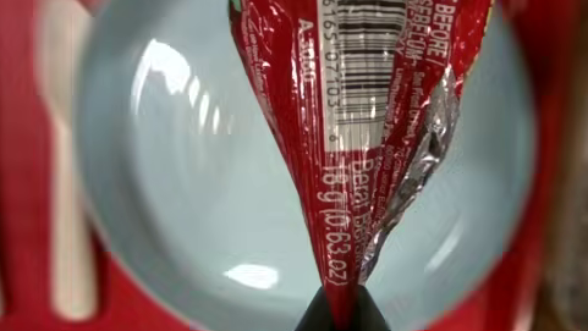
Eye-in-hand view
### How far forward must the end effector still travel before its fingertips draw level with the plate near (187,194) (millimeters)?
85 mm

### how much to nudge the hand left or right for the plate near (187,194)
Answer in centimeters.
left: 7.1 cm

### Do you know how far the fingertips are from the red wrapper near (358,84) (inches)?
2.1 in

